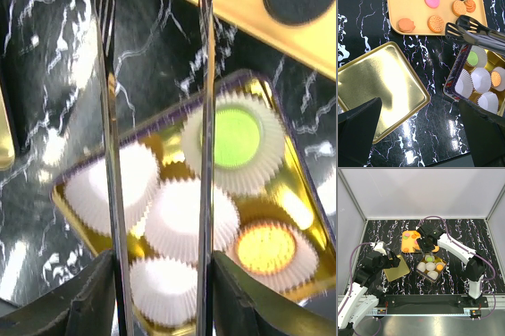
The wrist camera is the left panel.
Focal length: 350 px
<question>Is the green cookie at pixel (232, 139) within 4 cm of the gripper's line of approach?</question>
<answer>nope</answer>
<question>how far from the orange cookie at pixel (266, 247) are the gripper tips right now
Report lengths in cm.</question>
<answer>16.6 cm</answer>
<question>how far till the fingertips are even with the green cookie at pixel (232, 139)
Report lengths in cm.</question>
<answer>12.8 cm</answer>
